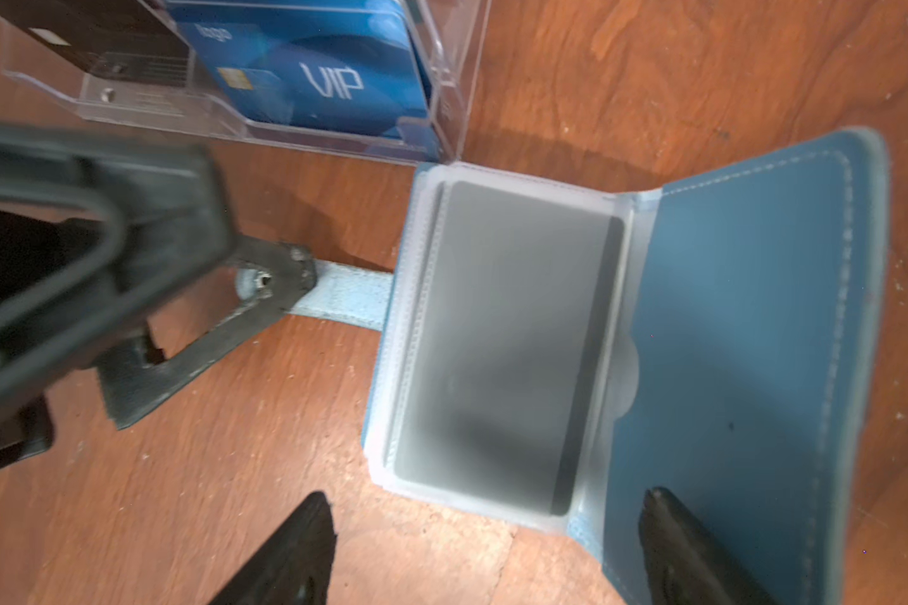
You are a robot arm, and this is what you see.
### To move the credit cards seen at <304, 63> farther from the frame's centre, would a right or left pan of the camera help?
Right

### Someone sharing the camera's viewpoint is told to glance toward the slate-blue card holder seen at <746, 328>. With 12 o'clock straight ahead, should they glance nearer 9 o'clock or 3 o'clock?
3 o'clock

